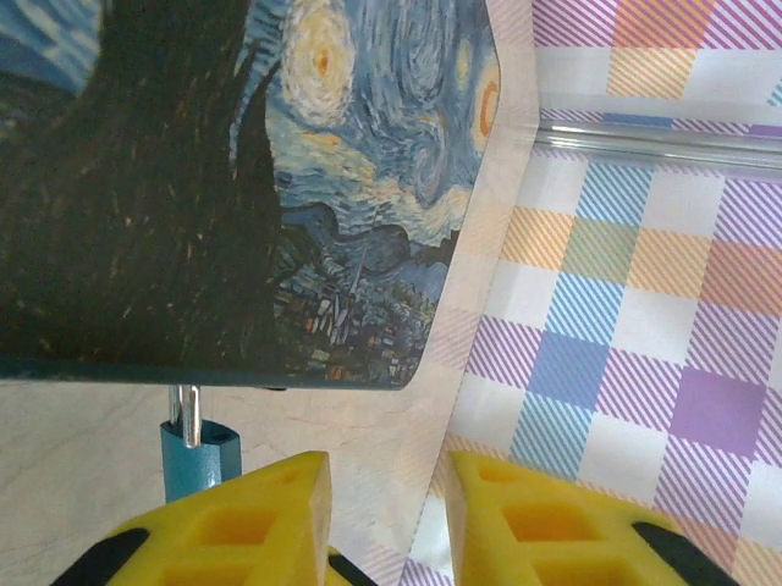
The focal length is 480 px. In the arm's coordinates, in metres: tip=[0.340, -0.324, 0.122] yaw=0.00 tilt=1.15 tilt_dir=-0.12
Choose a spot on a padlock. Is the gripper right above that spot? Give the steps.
Padlock: at (196, 449)
Spot straight below the gripper: (187, 400)
Offset right in the picture: about -0.003 m
Offset up in the picture: about -0.013 m
Picture right, in the arm's axes = (cos(yaw), sin(yaw)) = (cos(0.00), sin(0.00)) = (1.000, 0.000)
Picture up, in the arm's axes = (-sin(yaw), cos(yaw)) = (0.000, 1.000)
Move = offset right * picture right + offset up * picture up = -0.003 * (1.000, 0.000) + (-0.013) * (0.000, 1.000) = (-0.003, -0.013) m
New position = tip + move = (0.340, -0.324) + (-0.003, -0.013) = (0.337, -0.337) m
Distance to move = sqrt((-0.003)^2 + (-0.013)^2) = 0.013 m
Lined up (within 0.02 m)? 0.013 < 0.02, so yes
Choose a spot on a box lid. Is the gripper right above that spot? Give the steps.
Box lid: at (244, 183)
Spot straight below the gripper: (187, 400)
Offset right in the picture: about 0.003 m
Offset up in the picture: about 0.054 m
Picture right, in the arm's axes = (cos(yaw), sin(yaw)) = (cos(0.00), sin(0.00)) = (1.000, 0.000)
Picture up, in the arm's axes = (-sin(yaw), cos(yaw)) = (0.000, 1.000)
Move = offset right * picture right + offset up * picture up = 0.003 * (1.000, 0.000) + 0.054 * (0.000, 1.000) = (0.003, 0.054) m
New position = tip + move = (0.340, -0.324) + (0.003, 0.054) = (0.343, -0.270) m
Distance to move = sqrt(0.003^2 + 0.054^2) = 0.054 m
Lined up (within 0.02 m)? 0.054 >= 0.02, so no
